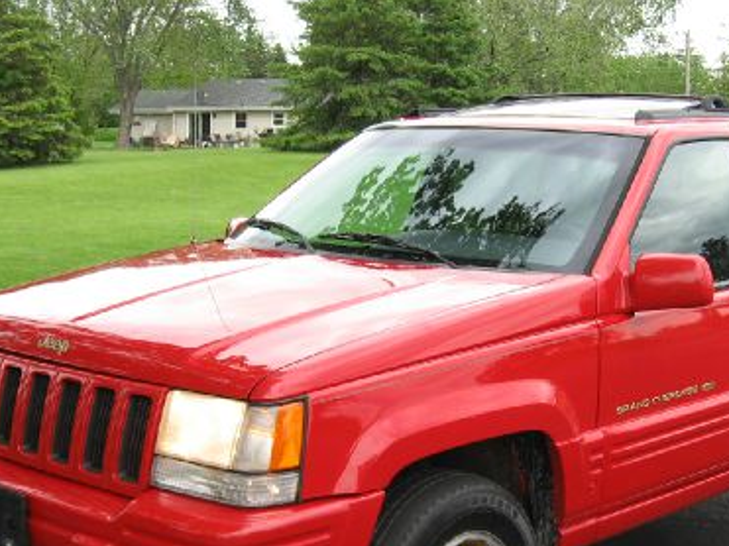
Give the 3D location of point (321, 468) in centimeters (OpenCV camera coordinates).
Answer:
(-11, 51, 327)

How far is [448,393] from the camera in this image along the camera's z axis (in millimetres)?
3560

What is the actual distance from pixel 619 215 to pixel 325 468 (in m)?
1.58

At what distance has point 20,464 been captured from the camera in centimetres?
372

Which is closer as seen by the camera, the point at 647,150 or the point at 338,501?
the point at 338,501

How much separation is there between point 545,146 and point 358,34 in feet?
157

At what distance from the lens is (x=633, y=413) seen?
13.9 ft

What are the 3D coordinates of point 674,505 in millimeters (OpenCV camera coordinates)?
(1139, 853, 4532)

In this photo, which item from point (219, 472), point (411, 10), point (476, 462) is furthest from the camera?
point (411, 10)

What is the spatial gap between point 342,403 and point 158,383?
506 millimetres

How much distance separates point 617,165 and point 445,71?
48.8 metres

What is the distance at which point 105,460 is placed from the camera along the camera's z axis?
3.44 metres

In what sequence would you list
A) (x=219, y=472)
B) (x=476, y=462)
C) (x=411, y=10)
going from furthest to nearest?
(x=411, y=10) > (x=476, y=462) > (x=219, y=472)

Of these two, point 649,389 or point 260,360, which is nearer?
point 260,360

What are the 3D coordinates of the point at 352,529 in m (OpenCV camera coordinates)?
(-0.03, 0.68, 3.30)

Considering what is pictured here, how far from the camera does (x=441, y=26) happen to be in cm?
5308

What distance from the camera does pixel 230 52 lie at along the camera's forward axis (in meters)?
76.4

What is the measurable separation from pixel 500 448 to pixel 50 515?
144 cm

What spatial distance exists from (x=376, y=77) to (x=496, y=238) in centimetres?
4787

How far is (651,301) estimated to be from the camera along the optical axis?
409 centimetres

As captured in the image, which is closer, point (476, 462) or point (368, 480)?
point (368, 480)

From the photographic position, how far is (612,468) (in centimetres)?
415

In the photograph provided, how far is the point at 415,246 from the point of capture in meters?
4.42
